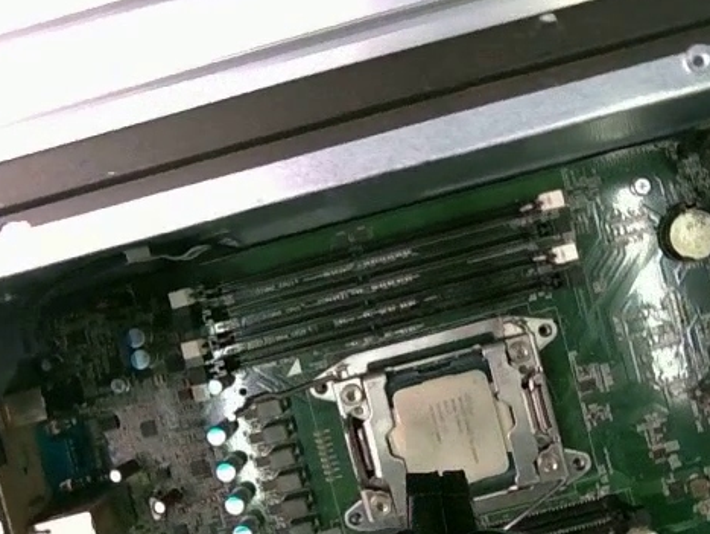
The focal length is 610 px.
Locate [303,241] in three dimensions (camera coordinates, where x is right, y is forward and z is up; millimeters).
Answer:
(-21, 250, 11)

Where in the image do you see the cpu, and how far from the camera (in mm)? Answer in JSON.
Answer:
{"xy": [450, 425], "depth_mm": 236}

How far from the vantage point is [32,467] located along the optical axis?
245mm

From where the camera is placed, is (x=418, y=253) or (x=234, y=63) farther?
(x=234, y=63)

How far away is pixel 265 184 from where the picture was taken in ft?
0.326

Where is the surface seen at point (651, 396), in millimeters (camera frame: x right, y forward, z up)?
(120, 235, -52)

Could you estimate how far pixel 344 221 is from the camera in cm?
24.9

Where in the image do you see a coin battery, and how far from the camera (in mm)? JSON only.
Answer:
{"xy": [690, 232], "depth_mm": 228}

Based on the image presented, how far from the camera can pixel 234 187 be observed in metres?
0.100

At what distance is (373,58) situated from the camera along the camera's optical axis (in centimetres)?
9.6

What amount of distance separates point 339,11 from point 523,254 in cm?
13.8

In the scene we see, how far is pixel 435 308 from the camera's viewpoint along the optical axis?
9.57 inches

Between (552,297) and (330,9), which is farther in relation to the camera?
(330,9)

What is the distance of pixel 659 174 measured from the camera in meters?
0.234

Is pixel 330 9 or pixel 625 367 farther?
pixel 330 9

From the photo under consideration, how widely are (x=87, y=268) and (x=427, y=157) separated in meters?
0.145

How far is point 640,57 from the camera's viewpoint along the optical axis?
0.092 m

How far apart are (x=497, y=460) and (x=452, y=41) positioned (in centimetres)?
18.4

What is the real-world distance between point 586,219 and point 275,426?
0.493ft
